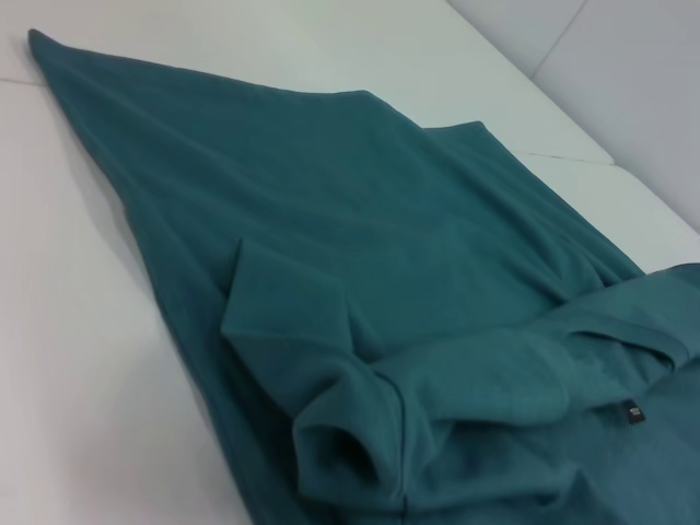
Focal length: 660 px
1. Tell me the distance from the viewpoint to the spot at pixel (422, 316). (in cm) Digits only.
38.2
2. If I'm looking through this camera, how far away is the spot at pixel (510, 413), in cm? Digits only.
29.1
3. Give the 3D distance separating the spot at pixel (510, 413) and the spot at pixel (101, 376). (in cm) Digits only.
16.9
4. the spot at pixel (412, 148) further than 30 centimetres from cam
Yes.
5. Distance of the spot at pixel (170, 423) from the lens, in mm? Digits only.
252
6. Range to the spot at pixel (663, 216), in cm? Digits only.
79.4
